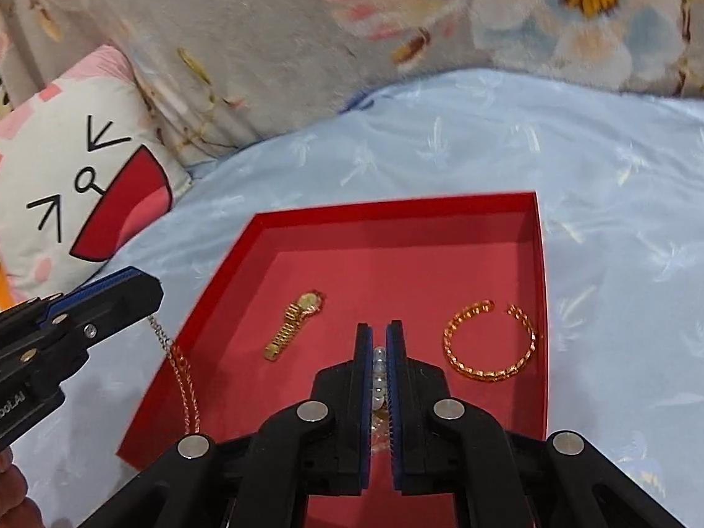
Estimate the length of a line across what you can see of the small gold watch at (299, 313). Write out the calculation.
Physical size ~ 6.7 cm
Edges: (262, 354), (319, 291)
Size in pixels = sqrt((319 - 262)**2 + (354 - 291)**2) = 85 px
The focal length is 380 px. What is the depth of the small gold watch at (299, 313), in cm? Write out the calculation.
Distance = focal length * physical size / size in pixels = 380 * 6.7 / 85 = 30.0 cm
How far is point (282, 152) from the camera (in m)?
0.462
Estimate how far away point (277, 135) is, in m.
0.512
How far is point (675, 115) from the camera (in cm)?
27.1
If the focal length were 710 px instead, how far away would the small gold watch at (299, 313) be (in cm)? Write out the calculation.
Distance = focal length * physical size / size in pixels = 710 * 6.7 / 85 = 56.0 cm
